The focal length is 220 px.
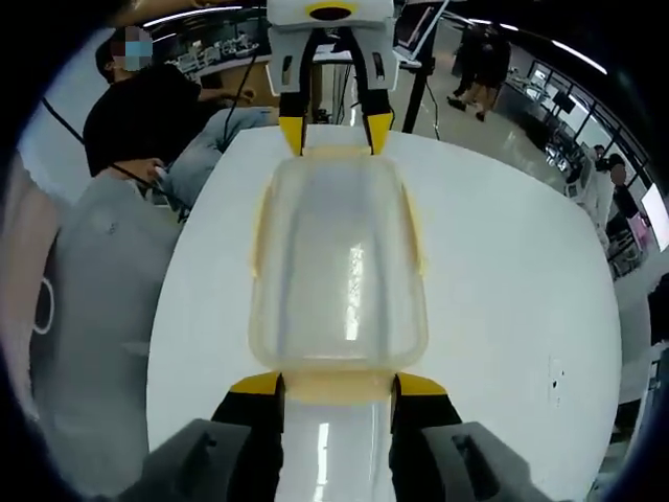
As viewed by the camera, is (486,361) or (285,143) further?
(285,143)

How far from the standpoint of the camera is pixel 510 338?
0.213 metres

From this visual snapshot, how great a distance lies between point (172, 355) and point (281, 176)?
236mm

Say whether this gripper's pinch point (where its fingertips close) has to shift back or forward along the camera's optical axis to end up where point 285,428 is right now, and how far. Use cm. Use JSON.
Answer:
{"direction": "forward", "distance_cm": 4.5}

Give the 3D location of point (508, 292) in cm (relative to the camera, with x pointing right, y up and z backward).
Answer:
(24.5, -3.6, -24.2)

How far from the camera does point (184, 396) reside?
6.86 inches

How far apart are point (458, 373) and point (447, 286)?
0.107 metres

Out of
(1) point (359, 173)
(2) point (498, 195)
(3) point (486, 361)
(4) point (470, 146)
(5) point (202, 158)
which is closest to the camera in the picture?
(1) point (359, 173)

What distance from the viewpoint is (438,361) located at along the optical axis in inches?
8.09

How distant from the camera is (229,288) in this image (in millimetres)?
234

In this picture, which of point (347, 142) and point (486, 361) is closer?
point (486, 361)

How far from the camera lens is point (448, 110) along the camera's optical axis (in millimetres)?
2101

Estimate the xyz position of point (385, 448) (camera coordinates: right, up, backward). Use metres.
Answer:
(0.050, -0.185, -0.165)

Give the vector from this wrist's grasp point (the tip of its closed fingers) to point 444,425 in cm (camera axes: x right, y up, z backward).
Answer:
(2.8, -0.2, 7.1)

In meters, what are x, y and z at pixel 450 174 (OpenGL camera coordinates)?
(0.207, 0.170, -0.338)

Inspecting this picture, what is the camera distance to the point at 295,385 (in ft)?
0.344

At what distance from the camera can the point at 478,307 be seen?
0.761 ft

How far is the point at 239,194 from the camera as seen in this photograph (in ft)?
0.976

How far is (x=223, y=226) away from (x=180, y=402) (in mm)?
236

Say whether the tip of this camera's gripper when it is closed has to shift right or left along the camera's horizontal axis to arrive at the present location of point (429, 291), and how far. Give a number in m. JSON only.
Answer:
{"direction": "right", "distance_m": 0.097}

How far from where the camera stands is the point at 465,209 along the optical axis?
301 mm

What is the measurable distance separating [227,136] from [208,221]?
2.166ft

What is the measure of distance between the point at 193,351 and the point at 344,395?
19.3 cm

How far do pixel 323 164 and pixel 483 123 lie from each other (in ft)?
11.238

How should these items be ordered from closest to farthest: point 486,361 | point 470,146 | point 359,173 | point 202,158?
point 359,173
point 486,361
point 202,158
point 470,146

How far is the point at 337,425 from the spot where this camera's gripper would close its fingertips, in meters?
0.112

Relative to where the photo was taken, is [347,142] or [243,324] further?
[347,142]
